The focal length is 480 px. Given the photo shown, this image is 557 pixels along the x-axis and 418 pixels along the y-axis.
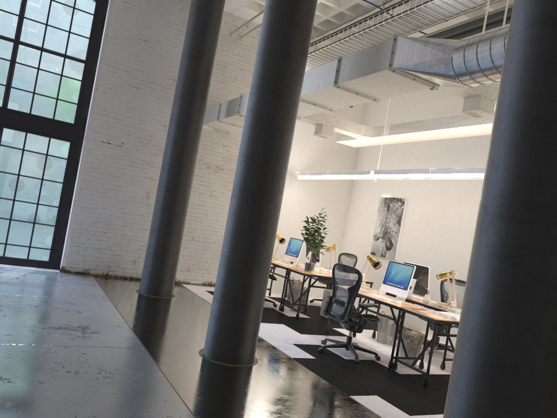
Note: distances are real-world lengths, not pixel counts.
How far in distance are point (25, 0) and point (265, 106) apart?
5.58 meters

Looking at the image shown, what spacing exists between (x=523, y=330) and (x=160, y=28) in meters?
8.20

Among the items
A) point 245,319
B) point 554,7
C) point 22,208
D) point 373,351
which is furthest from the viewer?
point 22,208

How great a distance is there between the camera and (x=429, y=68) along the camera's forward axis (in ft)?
13.4

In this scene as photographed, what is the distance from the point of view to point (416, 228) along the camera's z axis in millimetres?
8821

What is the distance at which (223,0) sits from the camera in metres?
7.70

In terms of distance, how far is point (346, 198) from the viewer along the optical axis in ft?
35.2

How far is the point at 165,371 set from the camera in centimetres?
419

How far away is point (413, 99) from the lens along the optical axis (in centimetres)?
947

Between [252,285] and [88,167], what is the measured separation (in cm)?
478

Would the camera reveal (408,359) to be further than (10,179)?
No

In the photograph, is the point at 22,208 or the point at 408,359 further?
the point at 22,208

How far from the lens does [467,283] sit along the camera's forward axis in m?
2.30

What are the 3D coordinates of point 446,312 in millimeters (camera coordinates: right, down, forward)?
(2035, 1163, 5831)

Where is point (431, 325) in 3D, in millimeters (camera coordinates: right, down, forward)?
(2233, 1585, 7033)

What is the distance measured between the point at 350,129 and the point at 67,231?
506 cm

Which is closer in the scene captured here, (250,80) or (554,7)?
(554,7)

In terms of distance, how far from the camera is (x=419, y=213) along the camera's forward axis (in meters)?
8.82

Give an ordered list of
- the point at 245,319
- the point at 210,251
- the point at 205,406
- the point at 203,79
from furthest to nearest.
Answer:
the point at 210,251, the point at 203,79, the point at 245,319, the point at 205,406

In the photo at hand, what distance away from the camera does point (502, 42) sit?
3491mm

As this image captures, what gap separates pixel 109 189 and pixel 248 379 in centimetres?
517

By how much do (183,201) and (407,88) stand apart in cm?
401

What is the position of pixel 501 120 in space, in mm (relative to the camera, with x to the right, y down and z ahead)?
(1036, -446, 2243)
